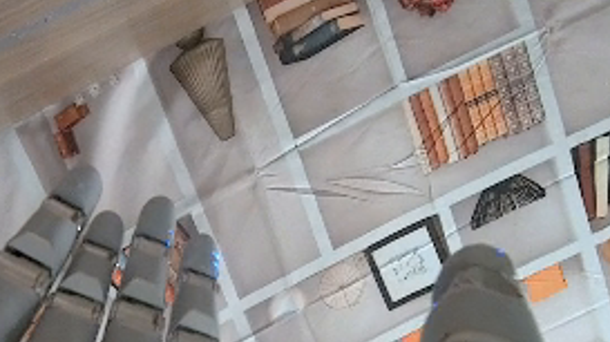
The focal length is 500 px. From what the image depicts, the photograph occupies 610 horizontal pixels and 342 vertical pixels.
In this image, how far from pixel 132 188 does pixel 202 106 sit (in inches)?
5.40

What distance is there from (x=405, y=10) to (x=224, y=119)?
0.28 m

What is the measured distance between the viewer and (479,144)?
2.645ft

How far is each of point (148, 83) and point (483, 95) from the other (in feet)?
1.51

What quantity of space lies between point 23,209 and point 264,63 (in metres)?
0.37

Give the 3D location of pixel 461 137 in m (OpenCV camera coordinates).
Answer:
(0.202, -0.034, 0.798)

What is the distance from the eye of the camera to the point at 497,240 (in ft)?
2.68

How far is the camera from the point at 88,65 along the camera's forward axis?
536 millimetres

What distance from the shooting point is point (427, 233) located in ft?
2.57

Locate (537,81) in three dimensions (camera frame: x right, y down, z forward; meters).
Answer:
(0.299, -0.101, 0.833)

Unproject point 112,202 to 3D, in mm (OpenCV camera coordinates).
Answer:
(-256, 34, 635)

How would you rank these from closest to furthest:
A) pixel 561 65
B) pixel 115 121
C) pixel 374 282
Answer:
pixel 115 121 < pixel 374 282 < pixel 561 65

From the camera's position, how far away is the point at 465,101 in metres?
0.80

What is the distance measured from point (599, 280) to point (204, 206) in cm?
59.9

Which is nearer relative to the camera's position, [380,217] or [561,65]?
[380,217]

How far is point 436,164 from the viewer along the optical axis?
78.6cm

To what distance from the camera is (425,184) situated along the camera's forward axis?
781 mm

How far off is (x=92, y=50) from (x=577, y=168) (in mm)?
693

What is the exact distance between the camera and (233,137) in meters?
0.69

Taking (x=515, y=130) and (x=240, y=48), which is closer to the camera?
(x=240, y=48)

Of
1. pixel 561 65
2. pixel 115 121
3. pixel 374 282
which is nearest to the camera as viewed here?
pixel 115 121

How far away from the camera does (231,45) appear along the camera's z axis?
69.3 cm
